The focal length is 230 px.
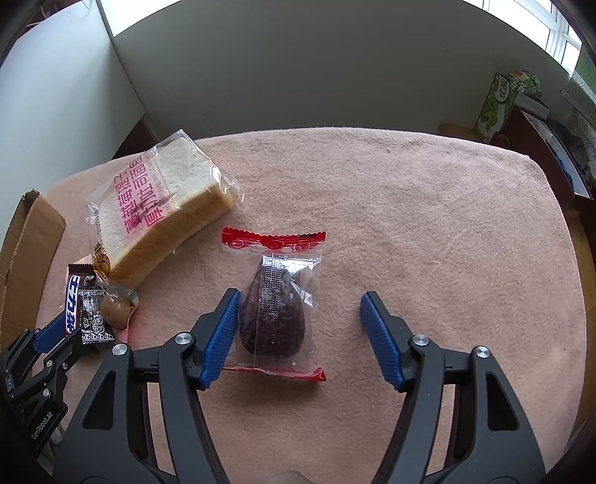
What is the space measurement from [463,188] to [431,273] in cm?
8.6

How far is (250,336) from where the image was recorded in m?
0.084

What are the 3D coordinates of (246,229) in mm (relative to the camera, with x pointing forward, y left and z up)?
(150, 35, 4)

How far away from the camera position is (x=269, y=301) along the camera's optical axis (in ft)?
0.289

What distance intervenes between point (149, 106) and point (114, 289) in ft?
2.379

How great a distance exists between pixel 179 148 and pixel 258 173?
0.065m

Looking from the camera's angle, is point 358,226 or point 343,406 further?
point 358,226

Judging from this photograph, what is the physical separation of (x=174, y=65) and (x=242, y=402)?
72.7cm

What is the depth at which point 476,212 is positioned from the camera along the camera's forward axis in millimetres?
139

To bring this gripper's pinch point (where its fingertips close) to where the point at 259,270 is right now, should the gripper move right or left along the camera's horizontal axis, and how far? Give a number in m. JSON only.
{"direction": "left", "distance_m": 0.017}

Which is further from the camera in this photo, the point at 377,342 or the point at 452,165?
the point at 452,165

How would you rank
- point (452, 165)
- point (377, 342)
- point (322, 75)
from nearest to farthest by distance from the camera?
point (377, 342) < point (452, 165) < point (322, 75)

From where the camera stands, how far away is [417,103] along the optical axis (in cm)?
53.0

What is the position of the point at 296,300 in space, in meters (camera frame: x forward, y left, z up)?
(0.092, 0.001, -0.027)

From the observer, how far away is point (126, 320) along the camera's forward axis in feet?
0.389

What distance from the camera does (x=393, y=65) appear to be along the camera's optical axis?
17.32 inches

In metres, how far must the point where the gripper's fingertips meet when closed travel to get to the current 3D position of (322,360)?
0.038

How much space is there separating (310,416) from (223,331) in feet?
0.227

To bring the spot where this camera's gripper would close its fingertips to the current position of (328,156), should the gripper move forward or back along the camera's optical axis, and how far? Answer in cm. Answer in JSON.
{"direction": "forward", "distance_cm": 4.6}

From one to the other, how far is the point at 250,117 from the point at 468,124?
0.718 meters

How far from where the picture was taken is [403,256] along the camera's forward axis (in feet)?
0.429

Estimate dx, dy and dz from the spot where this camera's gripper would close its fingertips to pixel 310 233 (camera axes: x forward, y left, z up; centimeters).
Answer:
(1.5, -0.6, 3.7)

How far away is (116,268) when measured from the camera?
11.1 centimetres

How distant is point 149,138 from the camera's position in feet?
2.117

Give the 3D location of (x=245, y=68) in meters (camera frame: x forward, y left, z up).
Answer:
(0.476, 0.141, 0.437)

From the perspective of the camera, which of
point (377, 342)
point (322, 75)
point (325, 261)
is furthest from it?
point (322, 75)
